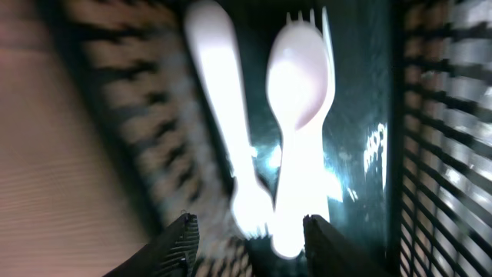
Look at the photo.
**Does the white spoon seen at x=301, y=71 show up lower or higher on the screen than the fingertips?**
higher

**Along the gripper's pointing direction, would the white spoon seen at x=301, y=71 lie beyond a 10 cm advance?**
no

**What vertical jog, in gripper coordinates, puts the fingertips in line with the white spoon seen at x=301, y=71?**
up 4.6 cm

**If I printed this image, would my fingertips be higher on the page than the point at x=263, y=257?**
yes

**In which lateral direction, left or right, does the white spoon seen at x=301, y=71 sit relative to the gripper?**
right

